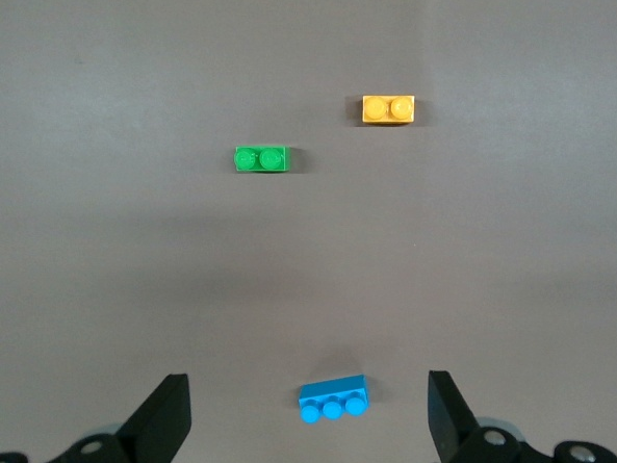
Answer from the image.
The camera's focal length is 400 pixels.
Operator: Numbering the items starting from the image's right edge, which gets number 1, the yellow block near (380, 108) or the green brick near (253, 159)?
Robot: the yellow block
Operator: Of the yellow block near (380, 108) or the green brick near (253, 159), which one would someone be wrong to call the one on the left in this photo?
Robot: the yellow block
